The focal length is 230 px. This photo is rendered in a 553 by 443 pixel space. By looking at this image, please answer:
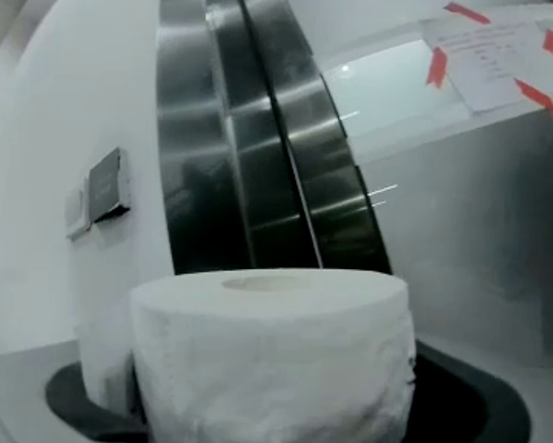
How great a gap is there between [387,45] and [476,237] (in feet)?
1.222

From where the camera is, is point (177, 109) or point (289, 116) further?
point (289, 116)

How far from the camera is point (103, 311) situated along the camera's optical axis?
0.288 meters

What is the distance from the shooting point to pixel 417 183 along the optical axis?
320 mm

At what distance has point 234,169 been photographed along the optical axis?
0.569ft

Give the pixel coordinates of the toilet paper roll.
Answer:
(275, 426)

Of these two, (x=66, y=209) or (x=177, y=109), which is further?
(x=66, y=209)

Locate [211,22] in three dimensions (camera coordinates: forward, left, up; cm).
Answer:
(20.8, 7.4, 22.4)

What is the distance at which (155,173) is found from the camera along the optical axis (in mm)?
265

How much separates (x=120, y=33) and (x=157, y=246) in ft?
1.604

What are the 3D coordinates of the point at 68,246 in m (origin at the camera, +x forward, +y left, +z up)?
(0.335, 0.375, -0.047)

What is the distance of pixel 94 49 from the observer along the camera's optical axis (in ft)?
1.286

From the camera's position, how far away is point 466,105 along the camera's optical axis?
0.295 meters

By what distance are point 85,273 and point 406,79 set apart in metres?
0.632

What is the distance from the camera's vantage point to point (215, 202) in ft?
0.572

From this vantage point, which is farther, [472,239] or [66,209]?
[66,209]

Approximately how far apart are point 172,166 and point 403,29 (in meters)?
0.490

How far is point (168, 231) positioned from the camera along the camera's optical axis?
18.9cm
